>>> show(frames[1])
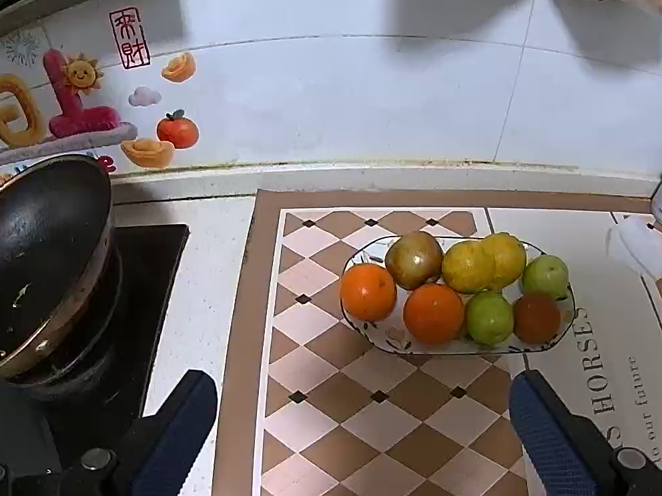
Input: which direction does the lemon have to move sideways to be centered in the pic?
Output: left
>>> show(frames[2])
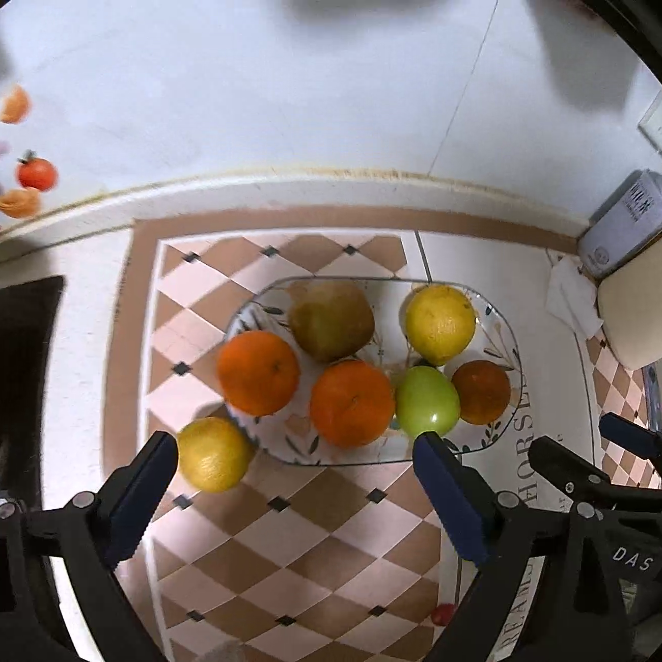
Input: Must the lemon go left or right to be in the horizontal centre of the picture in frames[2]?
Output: left
